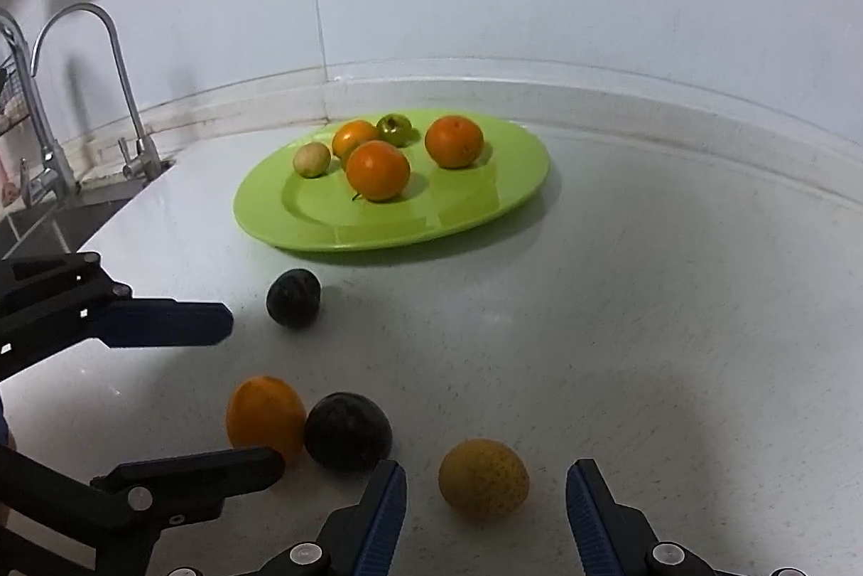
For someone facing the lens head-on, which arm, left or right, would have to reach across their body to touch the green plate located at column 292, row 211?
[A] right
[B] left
B
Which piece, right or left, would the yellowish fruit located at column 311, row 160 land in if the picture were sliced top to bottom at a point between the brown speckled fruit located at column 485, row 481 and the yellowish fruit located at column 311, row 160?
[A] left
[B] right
A
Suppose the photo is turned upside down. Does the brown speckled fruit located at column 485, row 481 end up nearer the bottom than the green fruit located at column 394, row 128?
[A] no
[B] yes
A
